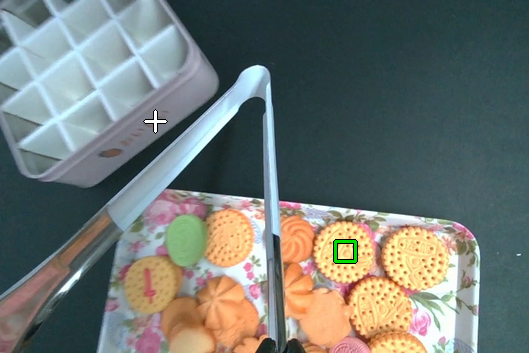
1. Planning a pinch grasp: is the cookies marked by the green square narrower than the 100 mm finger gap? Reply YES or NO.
YES.
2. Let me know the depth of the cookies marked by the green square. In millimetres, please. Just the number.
259
